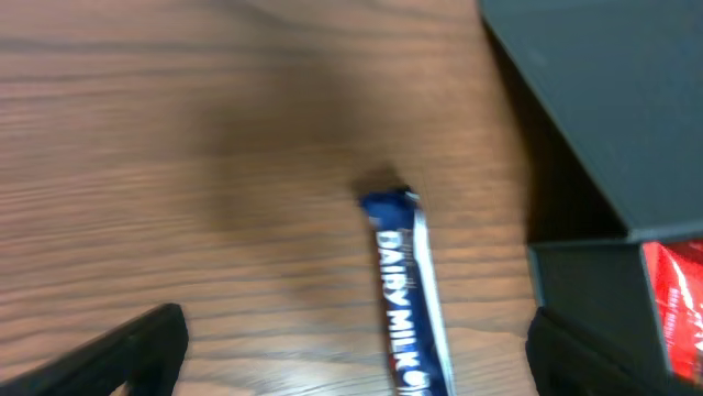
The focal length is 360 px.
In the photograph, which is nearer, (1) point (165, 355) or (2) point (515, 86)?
(1) point (165, 355)

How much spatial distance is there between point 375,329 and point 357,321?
1.2cm

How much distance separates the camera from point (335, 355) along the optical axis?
21.0 centimetres

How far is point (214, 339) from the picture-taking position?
20.6 centimetres

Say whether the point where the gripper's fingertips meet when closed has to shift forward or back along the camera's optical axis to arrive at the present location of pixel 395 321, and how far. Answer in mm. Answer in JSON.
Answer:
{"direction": "forward", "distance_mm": 96}

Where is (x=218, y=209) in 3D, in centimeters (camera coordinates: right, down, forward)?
(-8.3, 0.7, 21.6)

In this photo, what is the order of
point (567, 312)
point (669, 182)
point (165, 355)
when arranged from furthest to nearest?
point (567, 312) → point (669, 182) → point (165, 355)

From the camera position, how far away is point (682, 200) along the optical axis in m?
0.162

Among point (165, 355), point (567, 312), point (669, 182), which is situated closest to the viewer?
point (165, 355)

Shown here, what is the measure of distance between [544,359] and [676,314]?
0.117 metres

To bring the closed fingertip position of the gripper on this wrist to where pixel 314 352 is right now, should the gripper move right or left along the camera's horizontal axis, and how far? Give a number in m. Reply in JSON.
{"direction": "left", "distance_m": 0.022}

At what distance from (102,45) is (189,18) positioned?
0.186 feet

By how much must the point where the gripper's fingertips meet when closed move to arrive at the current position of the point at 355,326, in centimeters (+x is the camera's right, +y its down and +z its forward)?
(0.1, 4.3, 11.8)

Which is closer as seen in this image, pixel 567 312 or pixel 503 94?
pixel 567 312

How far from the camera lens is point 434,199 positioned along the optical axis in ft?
0.752

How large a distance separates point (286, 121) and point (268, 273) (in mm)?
95

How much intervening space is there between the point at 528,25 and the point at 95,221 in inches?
12.06

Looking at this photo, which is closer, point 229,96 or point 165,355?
point 165,355

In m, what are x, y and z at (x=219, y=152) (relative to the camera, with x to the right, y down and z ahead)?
(-0.084, -0.029, 0.221)

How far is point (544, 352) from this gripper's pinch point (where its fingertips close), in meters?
0.049

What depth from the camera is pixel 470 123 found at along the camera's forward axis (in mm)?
239

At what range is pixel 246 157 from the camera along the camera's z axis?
0.729ft

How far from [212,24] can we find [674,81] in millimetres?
290

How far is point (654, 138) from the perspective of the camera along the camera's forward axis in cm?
18.5

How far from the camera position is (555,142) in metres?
0.243

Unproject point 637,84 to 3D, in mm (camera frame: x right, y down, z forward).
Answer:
(169, -68, 210)

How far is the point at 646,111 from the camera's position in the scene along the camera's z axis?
197 millimetres
